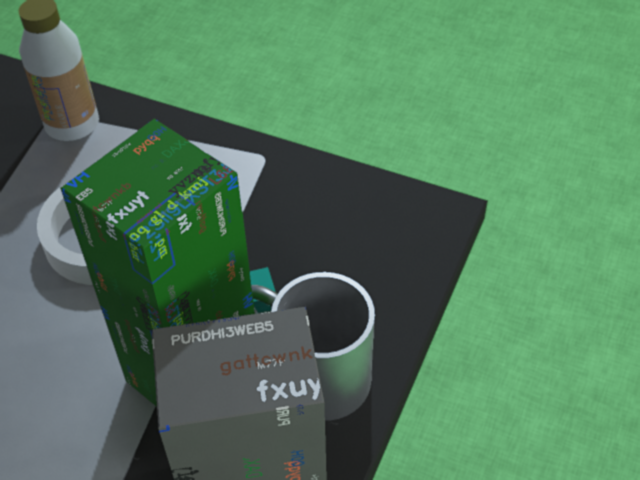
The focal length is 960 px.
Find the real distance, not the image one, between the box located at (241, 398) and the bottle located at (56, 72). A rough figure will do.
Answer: 16 inches
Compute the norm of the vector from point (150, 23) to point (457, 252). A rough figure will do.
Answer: 55 inches
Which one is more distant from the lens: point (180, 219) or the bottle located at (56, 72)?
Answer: the bottle located at (56, 72)
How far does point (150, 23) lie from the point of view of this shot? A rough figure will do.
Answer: 78 inches
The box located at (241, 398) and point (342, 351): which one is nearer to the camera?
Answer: the box located at (241, 398)
